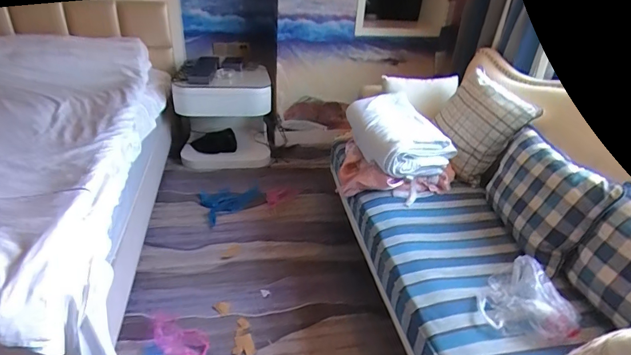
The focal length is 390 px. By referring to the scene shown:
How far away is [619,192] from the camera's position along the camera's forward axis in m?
1.088

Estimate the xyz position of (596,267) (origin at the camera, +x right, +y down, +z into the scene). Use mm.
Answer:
(780, 249, 1097)

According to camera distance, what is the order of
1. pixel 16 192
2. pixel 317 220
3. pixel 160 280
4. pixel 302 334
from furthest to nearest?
pixel 317 220
pixel 160 280
pixel 302 334
pixel 16 192

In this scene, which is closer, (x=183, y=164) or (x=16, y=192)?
(x=16, y=192)

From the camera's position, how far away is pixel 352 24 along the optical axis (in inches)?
91.01

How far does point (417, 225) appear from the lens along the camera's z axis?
1.439 m

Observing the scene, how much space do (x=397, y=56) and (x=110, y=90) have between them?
64.65 inches

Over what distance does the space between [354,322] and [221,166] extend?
4.606 ft

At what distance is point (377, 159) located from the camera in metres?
1.658

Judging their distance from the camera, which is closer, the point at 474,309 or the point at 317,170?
the point at 474,309

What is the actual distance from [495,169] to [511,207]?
0.219 metres

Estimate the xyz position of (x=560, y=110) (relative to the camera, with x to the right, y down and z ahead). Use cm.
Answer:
(87.5, -24.0, 140.4)

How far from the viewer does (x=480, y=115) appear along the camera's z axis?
158.5cm

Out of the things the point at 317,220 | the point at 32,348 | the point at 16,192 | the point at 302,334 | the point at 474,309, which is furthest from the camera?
the point at 317,220

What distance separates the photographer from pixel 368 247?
1.479 meters

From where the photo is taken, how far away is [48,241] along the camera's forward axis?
1.031 meters

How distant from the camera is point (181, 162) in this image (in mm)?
2543

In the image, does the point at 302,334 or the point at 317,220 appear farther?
the point at 317,220

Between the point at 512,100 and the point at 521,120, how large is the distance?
0.085m

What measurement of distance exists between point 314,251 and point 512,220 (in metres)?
0.884

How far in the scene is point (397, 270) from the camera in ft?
4.115

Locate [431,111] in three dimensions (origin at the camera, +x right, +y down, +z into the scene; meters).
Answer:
(0.566, -0.321, 1.925)

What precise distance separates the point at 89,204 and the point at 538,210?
1422mm
